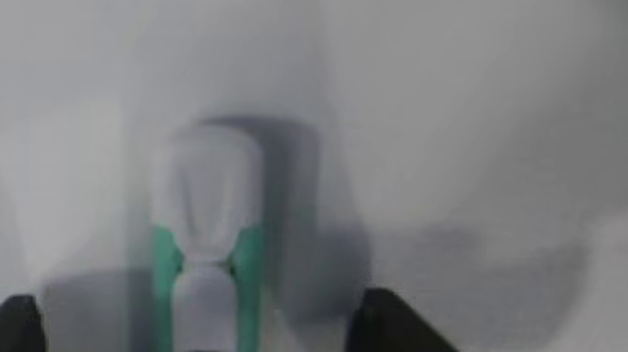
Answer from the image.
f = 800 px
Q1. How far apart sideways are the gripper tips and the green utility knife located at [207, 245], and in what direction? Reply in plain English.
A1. The side-to-side move that centers the gripper on the green utility knife is 0.1 inches to the right.

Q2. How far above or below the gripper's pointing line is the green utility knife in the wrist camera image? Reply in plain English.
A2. In the gripper's own frame, the green utility knife's up/down displacement from the approach line is 0.7 inches up.

